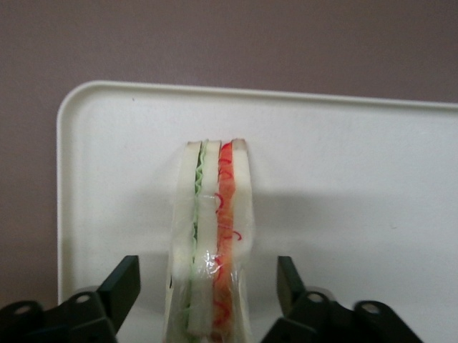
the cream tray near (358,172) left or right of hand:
right
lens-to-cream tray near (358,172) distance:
237 mm
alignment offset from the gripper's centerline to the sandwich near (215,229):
3 mm right / 19 mm up
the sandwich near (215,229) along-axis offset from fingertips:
6 mm
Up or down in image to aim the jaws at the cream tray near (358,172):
up
